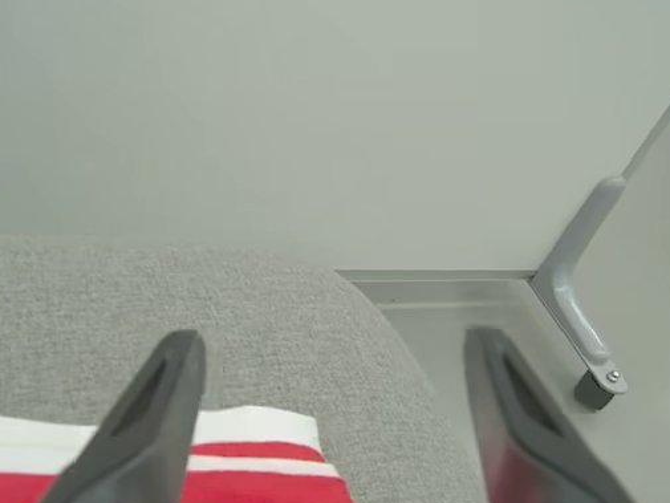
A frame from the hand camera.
the spot at pixel x=514, y=291 distance to camera: 99.2 cm.
the spot at pixel x=461, y=44 distance to camera: 63.8 cm.
the spot at pixel x=292, y=272 distance to camera: 33.7 cm.
the spot at pixel x=407, y=424 distance to camera: 28.0 cm.
